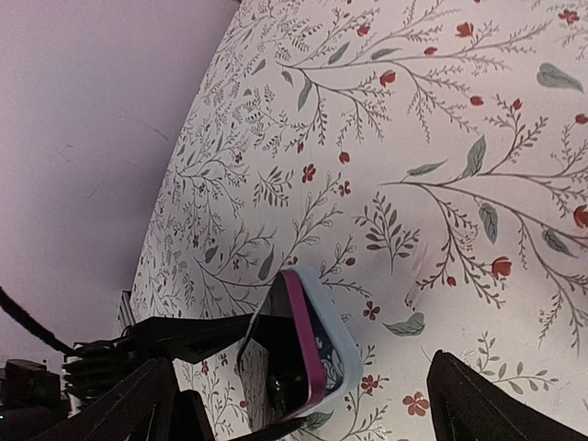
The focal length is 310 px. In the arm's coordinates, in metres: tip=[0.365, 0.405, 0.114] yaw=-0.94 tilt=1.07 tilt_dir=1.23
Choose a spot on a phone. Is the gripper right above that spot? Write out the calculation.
Phone: at (280, 369)
Going straight down, the gripper lands at: (427, 349)
Gap right in the image ≈ -0.050 m
Gap up in the image ≈ -0.003 m
Image right, in the arm's axes = (cos(yaw), sin(yaw)) = (cos(-0.94), sin(-0.94)) = (0.590, -0.808)
Image up, in the arm's axes = (-sin(yaw), cos(yaw)) = (0.808, 0.590)
Move = gap right × image right + gap up × image up = -0.050 × (0.590, -0.808) + (-0.003) × (0.808, 0.590) = (-0.032, 0.039) m
New position = tip + move = (0.365, 0.405) + (-0.032, 0.039) = (0.333, 0.444) m
Length of the move = √((-0.032)² + 0.039²) = 0.050 m
Lined up (within 0.02 m)? 0.050 ≥ 0.02, so no
